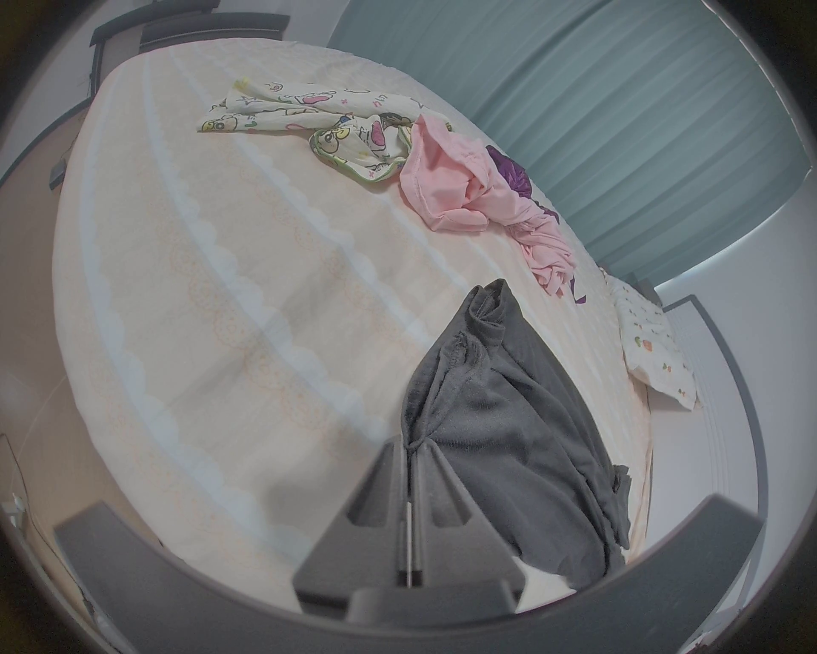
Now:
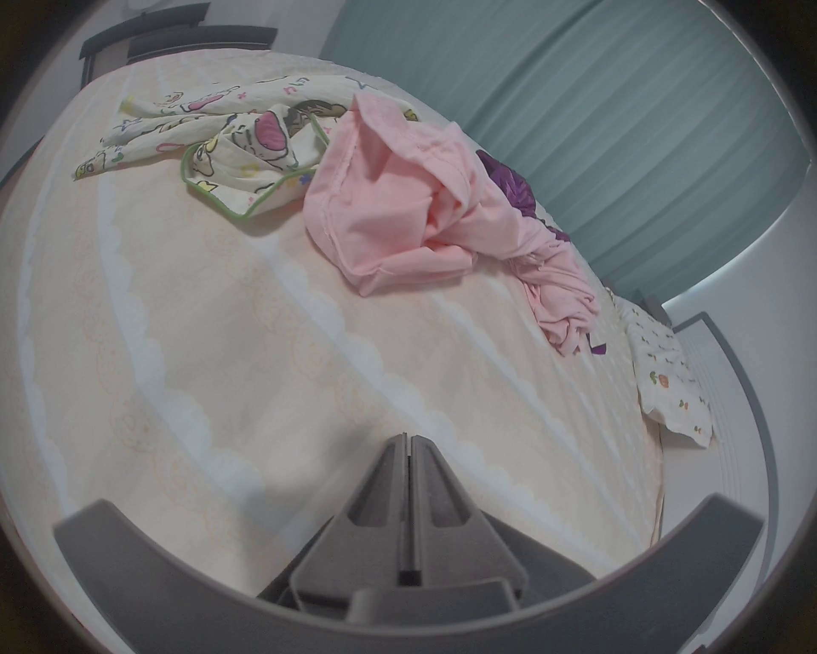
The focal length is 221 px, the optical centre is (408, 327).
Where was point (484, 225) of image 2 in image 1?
[494, 199]
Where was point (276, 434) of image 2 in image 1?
[406, 280]
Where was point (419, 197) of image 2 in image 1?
[462, 182]
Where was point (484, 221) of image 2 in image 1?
[494, 197]
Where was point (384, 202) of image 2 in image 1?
[443, 183]
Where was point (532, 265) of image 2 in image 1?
[526, 231]
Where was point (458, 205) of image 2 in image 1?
[482, 187]
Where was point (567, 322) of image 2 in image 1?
[550, 268]
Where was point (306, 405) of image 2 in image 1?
[417, 271]
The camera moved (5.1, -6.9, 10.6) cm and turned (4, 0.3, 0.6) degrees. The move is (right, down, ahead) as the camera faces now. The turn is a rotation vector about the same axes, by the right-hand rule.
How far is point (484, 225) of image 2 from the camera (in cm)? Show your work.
Same point in image 1: (494, 199)
Lens distortion: too large to triangulate
Estimated depth ~ 14.4 cm
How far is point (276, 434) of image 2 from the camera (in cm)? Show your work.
Same point in image 1: (406, 280)
Lens distortion: too large to triangulate
Estimated depth ~ 7.6 cm
